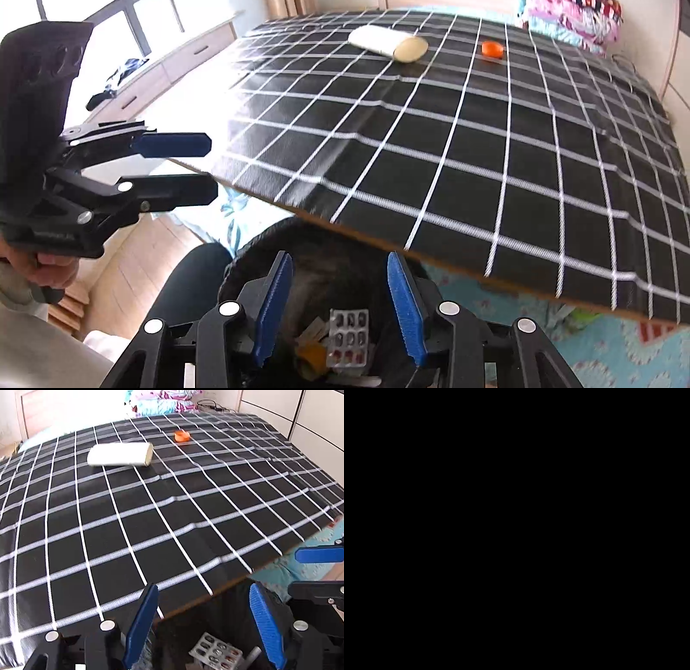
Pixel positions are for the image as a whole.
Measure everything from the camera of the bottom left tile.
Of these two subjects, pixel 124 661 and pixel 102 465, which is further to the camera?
pixel 102 465

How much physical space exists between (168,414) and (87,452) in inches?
10.87

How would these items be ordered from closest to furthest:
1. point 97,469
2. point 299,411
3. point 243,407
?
point 97,469 → point 299,411 → point 243,407

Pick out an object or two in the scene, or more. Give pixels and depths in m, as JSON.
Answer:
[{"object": "pill pack", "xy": [216, 653], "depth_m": 0.338}]

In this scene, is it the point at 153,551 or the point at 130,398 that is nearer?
the point at 153,551

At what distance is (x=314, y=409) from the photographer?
1.191 meters

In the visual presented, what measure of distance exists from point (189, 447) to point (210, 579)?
0.275m

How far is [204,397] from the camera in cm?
183.0

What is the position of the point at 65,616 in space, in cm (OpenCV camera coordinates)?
(-9.7, 7.3, 14.7)

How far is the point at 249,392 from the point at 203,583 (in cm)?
242.5

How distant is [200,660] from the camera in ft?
1.095

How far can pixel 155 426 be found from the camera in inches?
16.94

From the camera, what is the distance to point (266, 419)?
1.722m

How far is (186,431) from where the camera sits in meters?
0.418

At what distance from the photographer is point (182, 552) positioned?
19.9 cm

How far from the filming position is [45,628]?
5.38 inches

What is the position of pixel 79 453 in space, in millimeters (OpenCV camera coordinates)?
(-185, -145, 340)

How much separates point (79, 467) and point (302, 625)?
35.6cm
